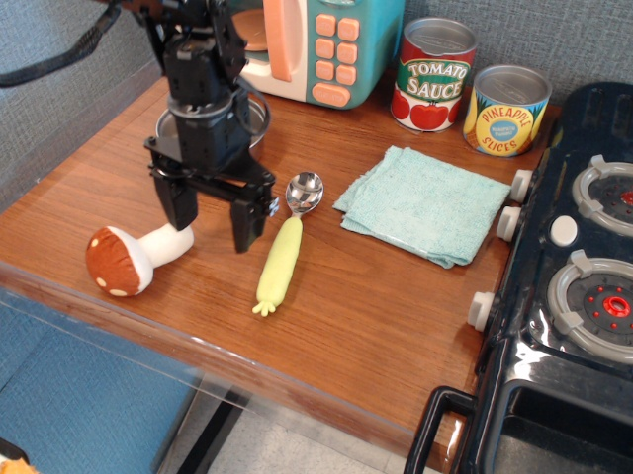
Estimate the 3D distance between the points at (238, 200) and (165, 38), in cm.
10.8
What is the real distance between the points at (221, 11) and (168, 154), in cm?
11.4
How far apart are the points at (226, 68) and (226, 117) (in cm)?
3.9
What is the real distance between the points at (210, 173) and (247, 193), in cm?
2.7
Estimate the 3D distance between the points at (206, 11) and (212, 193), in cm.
13.4
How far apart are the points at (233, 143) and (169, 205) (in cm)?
7.2
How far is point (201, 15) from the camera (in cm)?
31.1
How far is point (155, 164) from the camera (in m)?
0.42
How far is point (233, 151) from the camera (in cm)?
40.1
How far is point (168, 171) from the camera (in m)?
0.42
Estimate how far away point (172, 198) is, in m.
0.43
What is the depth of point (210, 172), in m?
0.39
